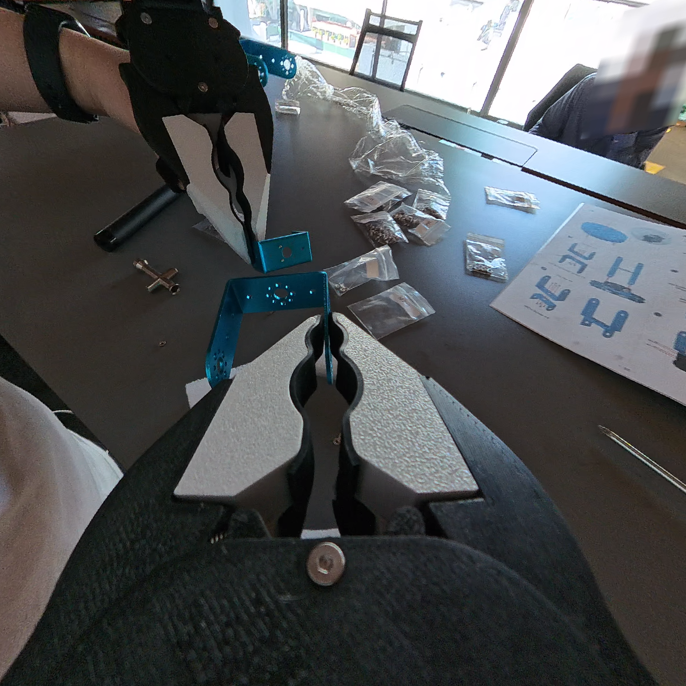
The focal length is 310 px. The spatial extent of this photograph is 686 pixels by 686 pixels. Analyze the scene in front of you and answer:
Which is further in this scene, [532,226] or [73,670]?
[532,226]

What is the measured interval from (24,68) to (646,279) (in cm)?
55.4

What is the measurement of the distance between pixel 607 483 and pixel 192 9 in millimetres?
391

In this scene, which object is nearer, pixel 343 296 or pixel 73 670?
pixel 73 670

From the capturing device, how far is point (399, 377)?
9.6 cm

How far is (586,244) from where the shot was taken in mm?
362

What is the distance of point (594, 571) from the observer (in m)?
0.165

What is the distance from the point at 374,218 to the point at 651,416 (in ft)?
0.924

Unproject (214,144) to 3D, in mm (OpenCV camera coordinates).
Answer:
(-89, -137, 214)

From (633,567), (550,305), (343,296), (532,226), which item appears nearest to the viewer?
(633,567)

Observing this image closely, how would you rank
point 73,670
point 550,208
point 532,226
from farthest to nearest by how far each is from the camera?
point 550,208
point 532,226
point 73,670

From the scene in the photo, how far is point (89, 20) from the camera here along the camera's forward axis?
2067 millimetres

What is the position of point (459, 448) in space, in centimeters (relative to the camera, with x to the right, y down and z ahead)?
(2.7, 2.5, 7.5)

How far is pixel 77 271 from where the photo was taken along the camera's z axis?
24.5cm

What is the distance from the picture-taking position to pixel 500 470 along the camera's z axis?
70mm

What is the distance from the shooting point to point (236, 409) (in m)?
0.083

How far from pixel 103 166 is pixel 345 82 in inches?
20.65

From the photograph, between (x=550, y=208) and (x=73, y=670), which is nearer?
(x=73, y=670)

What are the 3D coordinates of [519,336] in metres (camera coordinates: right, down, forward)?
(0.143, -0.005, 0.263)

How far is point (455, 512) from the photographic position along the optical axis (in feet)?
0.203

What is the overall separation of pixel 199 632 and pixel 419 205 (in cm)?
40.0

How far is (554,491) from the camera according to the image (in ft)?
0.615

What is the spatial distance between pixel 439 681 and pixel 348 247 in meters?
0.302
